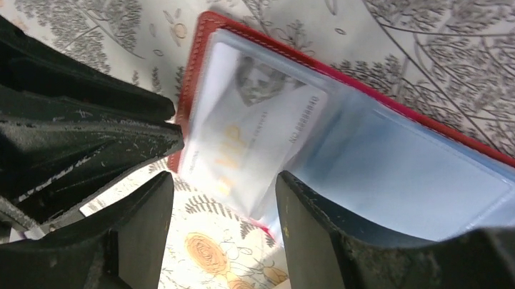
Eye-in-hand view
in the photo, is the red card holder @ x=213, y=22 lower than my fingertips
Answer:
no
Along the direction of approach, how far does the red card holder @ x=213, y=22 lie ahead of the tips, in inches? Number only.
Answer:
2.2
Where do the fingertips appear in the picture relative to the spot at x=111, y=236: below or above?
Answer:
above
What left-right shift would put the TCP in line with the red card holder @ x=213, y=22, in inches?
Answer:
0.2 to the left
